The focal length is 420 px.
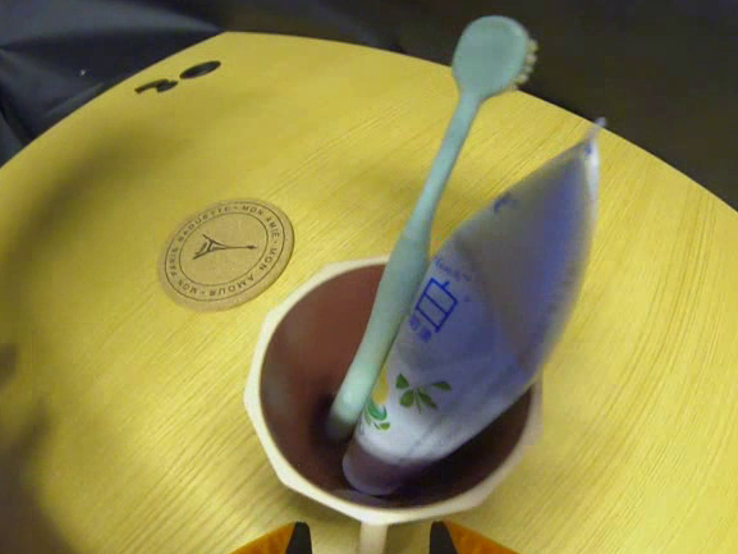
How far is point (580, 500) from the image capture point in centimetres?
14.4

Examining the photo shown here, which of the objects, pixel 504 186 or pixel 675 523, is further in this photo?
pixel 504 186

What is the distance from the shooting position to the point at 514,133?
0.295 meters

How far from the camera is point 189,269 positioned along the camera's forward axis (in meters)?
0.242

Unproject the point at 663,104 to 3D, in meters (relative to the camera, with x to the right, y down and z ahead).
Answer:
(0.223, -0.165, 0.229)

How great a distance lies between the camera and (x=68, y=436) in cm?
18.0

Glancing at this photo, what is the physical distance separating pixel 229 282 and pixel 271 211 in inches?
2.48

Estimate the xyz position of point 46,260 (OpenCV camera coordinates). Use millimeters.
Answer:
(-278, -31, 277)

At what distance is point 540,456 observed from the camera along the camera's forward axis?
160 mm

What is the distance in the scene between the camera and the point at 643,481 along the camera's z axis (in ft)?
0.472

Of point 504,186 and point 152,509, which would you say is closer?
point 152,509

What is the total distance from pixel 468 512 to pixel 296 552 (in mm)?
84

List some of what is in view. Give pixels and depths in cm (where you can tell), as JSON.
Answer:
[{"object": "cup", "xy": [308, 474]}, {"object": "coaster", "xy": [227, 255], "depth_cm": 24.5}, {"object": "toothpaste", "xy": [481, 312]}, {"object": "toothbrush", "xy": [423, 224]}, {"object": "desk", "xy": [691, 385], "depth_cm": 17.0}]

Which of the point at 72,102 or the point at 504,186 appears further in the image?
the point at 72,102

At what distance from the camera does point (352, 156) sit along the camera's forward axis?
290 mm

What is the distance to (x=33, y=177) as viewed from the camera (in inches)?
15.11

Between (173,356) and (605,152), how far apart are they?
0.351m

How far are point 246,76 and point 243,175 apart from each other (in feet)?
0.740
